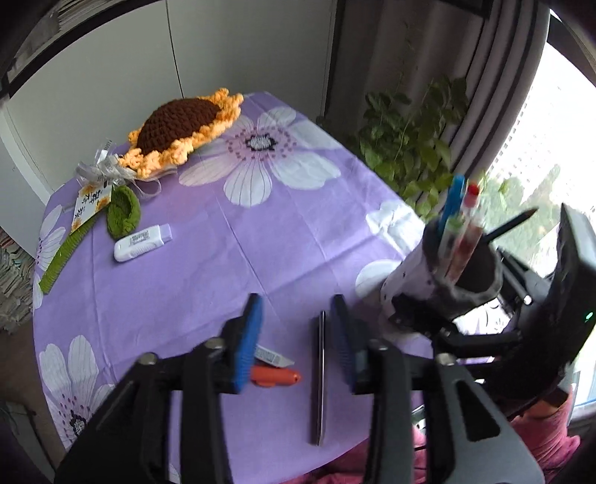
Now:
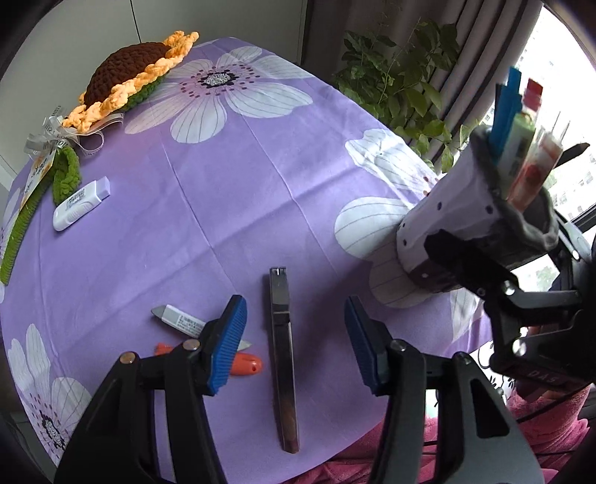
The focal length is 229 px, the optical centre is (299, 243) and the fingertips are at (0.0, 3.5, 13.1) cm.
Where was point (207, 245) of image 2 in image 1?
[263, 293]
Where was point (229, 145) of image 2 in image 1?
[276, 212]
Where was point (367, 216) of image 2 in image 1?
[378, 274]
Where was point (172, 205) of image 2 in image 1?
[233, 258]
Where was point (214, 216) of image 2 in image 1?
[268, 271]
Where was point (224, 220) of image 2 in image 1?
[276, 275]
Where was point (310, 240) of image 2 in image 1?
[337, 292]
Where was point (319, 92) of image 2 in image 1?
[346, 165]
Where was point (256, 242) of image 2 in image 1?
[300, 292]
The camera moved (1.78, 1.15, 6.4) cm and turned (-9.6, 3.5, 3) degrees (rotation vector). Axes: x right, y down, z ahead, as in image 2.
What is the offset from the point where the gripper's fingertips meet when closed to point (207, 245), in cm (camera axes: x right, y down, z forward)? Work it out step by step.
Same point in image 1: (263, 293)
Lens distortion: too large to triangulate
Depth ~ 14.8 cm
Right of the camera ~ -6.3 cm
Down from the camera ~ 0.2 cm
Offset = (right, down, depth) - fingertips = (-6.3, 0.2, 14.8) - (0.0, 3.5, 13.1) = (-6.3, -3.3, 1.7) cm
Between the fingers? no
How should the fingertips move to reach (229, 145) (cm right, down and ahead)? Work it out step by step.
Same point in image 1: (276, 212)
Lens distortion: too large to triangulate
Depth ~ 18.3 cm
Right of the camera ~ -6.2 cm
Down from the camera ~ -8.6 cm
Offset = (right, down, depth) - fingertips = (-6.2, -8.6, 18.3) - (0.0, 3.5, 13.1) = (-6.2, -12.1, 5.2) cm
Between the fingers? no
